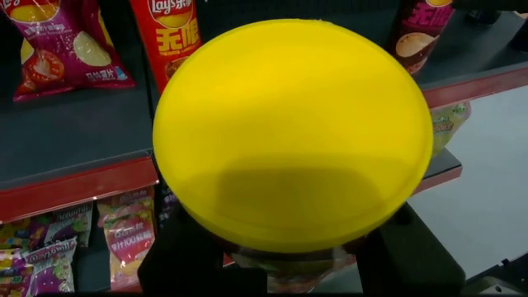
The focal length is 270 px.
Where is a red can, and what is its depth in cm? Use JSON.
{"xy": [166, 16], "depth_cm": 26.8}
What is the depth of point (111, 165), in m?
0.32
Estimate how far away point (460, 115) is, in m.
0.80
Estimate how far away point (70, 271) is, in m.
0.60
